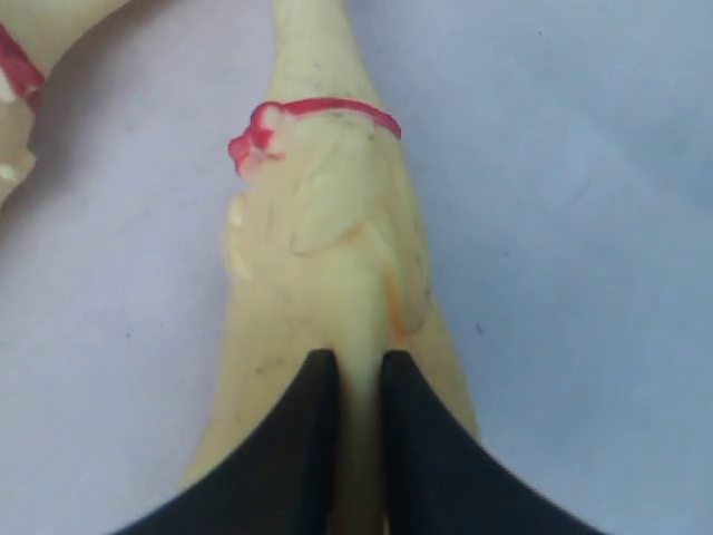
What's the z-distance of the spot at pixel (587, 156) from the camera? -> Looks like 286 mm.
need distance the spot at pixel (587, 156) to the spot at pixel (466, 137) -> Estimated: 69 mm.
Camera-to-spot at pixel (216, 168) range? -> Its depth is about 224 mm.
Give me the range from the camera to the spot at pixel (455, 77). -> 278 mm.
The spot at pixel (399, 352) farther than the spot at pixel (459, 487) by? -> About 45 mm.
